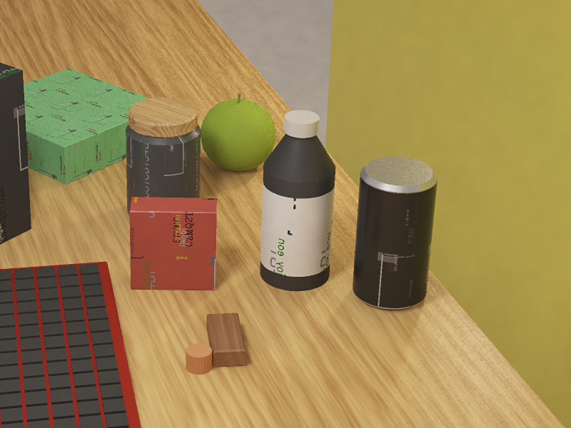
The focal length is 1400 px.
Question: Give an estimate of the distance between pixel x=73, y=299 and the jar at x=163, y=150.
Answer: 18 centimetres

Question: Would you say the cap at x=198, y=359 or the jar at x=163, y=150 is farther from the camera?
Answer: the jar

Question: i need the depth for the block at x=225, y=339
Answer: 114 centimetres

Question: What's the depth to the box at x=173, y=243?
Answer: 122 centimetres

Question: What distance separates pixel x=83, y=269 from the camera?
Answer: 123 centimetres

